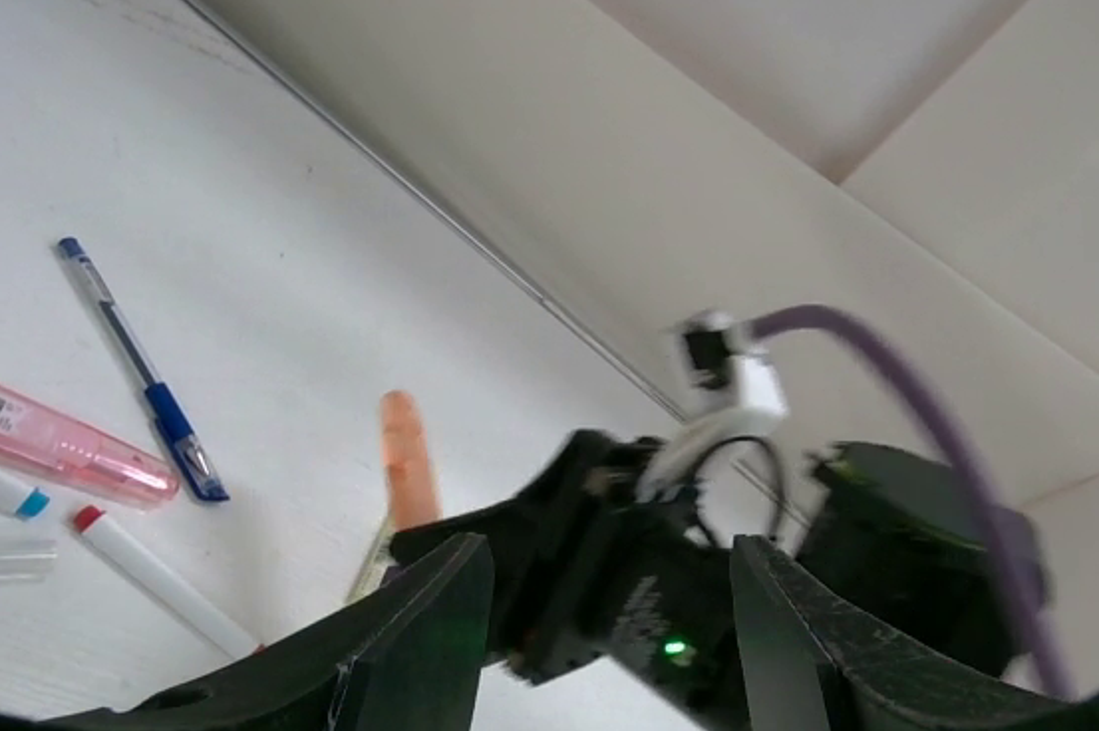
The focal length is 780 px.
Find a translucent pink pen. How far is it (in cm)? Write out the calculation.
Position in the image: (48, 443)
Edges: (67, 483), (92, 427)
Size in pixels = sqrt((92 - 67)^2 + (483 - 427)^2) = 61 px
Physical size ≈ 2.6 cm
Distance = focal length * physical size / size in pixels = 780 * 2.6 / 61 = 33.2 cm
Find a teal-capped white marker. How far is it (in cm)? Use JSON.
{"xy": [22, 501], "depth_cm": 30.6}
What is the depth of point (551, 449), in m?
0.62
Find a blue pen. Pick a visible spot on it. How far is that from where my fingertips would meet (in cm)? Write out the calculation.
Where the fingertips would meet: pixel (608, 549), depth ≈ 14.9 cm
Blue pen: pixel (185, 447), depth ≈ 37.2 cm
Forward = object depth - fingertip depth = 37.2 - 14.9 = 22.3 cm
Right of the fingertips ≈ -21.3 cm
Down from the fingertips ≈ -2.4 cm
Total distance = sqrt(forward^2 + right^2 + down^2) = sqrt(22.3^2 + (-21.3)^2 + (-2.4)^2) = 30.9 cm
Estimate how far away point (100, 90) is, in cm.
43.8
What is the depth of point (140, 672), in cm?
31.8
